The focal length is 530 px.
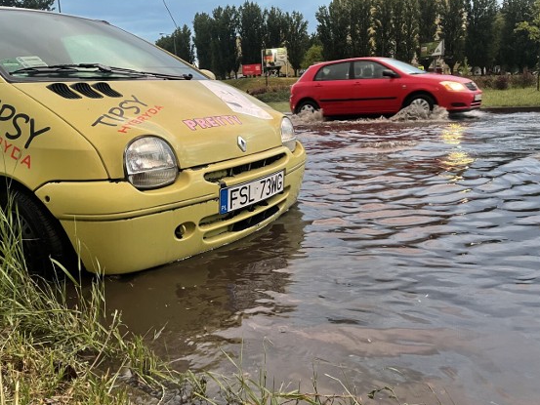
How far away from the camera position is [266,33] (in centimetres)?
6206

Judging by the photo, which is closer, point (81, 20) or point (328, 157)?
point (81, 20)

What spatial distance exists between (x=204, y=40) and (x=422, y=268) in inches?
2683

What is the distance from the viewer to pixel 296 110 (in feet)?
40.9

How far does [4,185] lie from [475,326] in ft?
7.45

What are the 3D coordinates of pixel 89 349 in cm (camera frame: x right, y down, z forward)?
(-67, 54, 196)

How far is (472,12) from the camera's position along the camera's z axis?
4783cm

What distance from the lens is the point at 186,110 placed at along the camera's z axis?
9.87ft

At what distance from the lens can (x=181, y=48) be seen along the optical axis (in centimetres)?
6751

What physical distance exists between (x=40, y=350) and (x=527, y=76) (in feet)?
80.2

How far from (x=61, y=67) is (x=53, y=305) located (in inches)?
62.0

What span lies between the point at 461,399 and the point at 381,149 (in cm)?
543

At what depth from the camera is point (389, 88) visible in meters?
11.0

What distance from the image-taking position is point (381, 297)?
245cm

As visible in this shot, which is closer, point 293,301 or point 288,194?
point 293,301

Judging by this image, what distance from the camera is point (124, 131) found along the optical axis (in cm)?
257

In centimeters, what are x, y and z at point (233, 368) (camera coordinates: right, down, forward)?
(-13, 59, 190)

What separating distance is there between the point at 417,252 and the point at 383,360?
120 centimetres

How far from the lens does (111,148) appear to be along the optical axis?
2500 millimetres

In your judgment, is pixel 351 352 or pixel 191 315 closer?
pixel 351 352

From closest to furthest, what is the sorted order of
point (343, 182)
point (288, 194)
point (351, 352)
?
1. point (351, 352)
2. point (288, 194)
3. point (343, 182)

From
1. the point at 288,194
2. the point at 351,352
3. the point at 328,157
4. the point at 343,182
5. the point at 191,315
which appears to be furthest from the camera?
the point at 328,157

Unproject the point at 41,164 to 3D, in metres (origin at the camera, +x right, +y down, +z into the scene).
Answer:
(-1.07, -0.18, 2.47)
